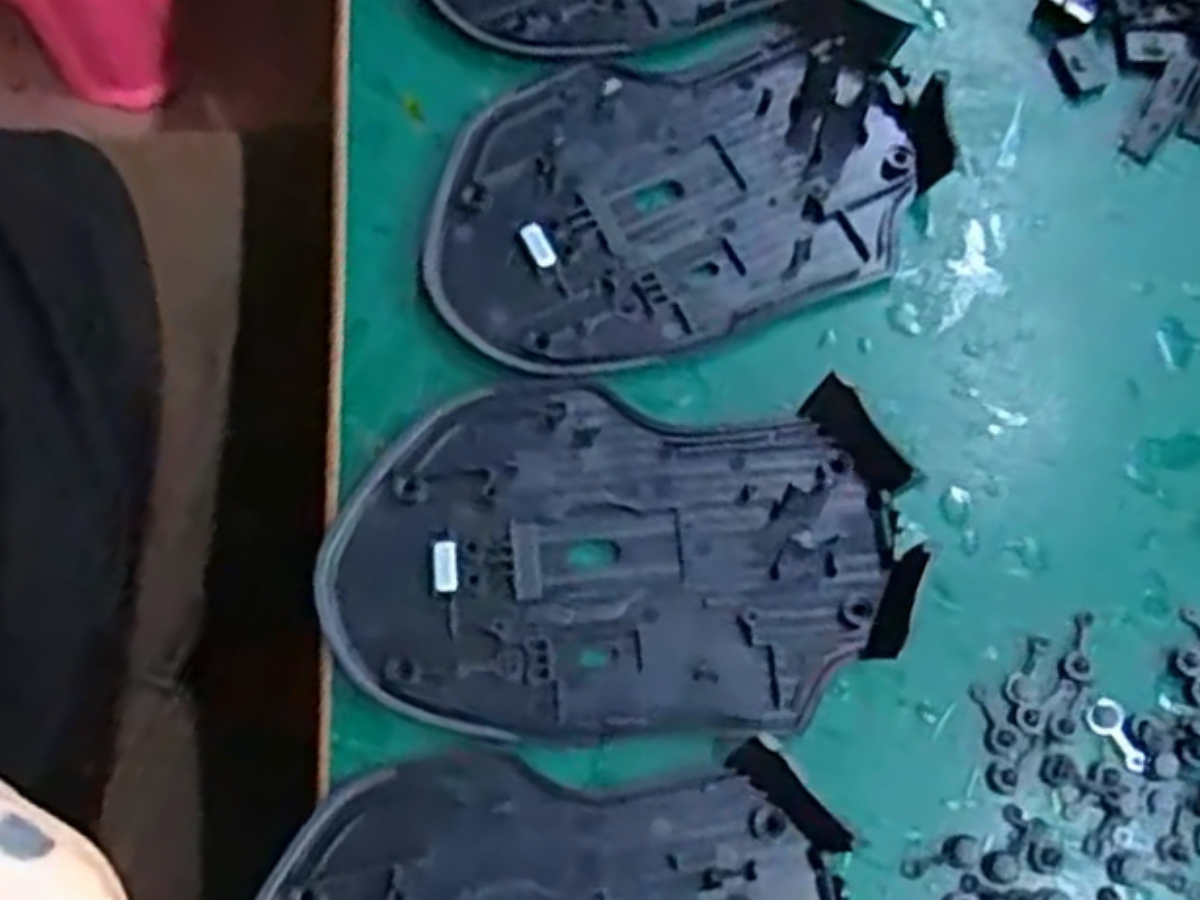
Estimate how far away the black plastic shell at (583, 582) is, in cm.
23.9
